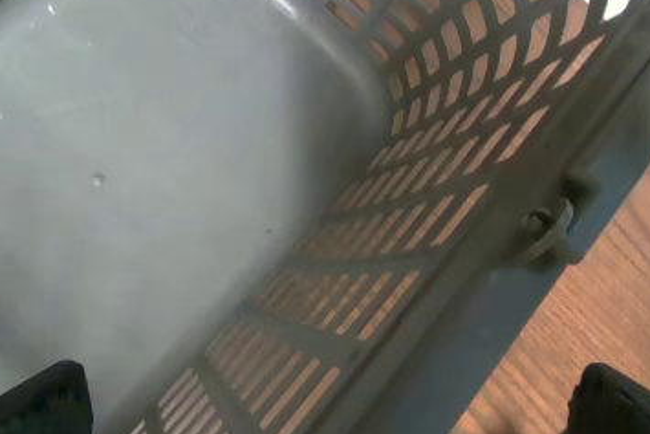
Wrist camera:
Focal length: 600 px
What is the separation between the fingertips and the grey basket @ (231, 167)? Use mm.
The grey basket @ (231, 167) is 296 mm away.
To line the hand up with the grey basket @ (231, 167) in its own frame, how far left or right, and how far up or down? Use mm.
Move 61 mm left and 85 mm down.
